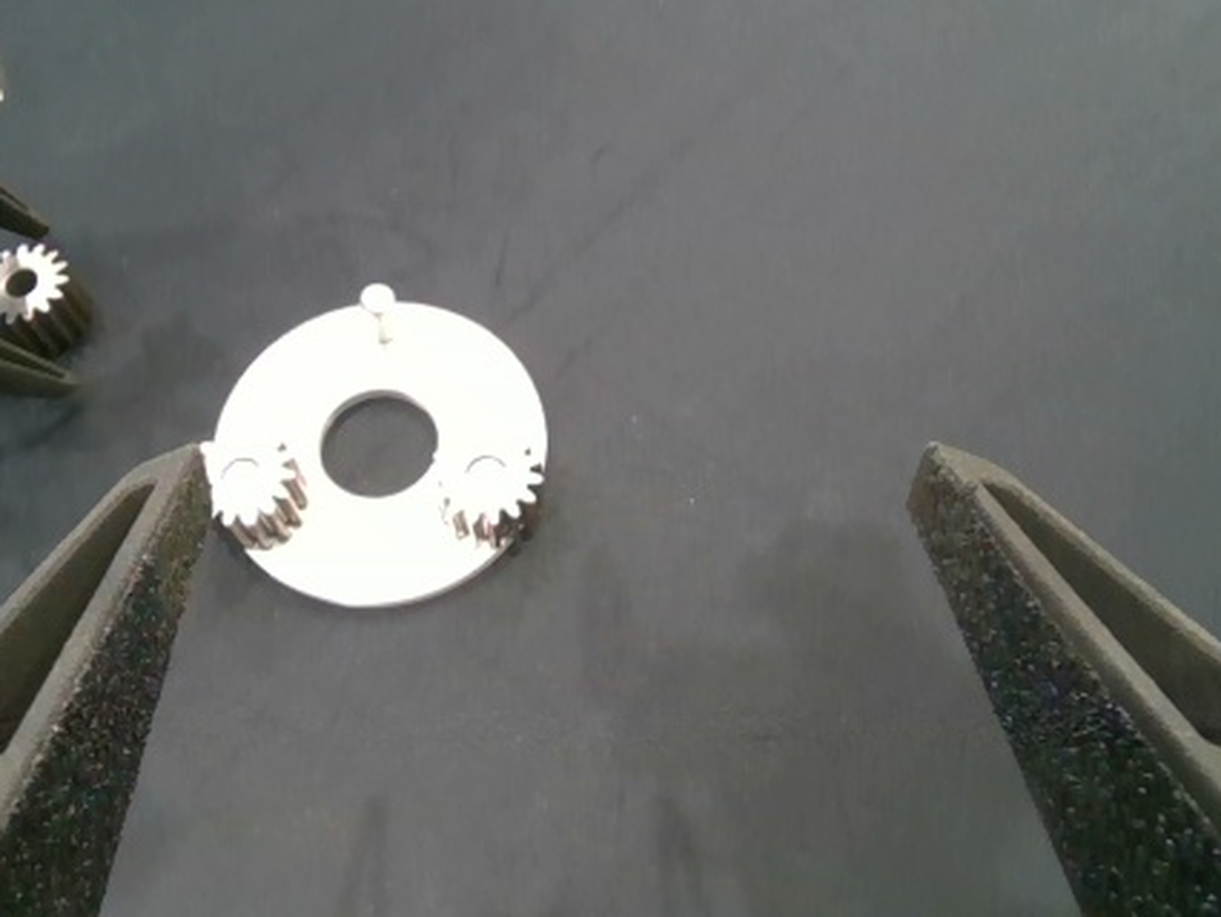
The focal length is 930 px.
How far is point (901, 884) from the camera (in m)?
0.315
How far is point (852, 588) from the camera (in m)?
0.356
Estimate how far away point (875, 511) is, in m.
0.367
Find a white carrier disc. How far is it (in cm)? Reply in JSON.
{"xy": [376, 545], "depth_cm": 36.7}
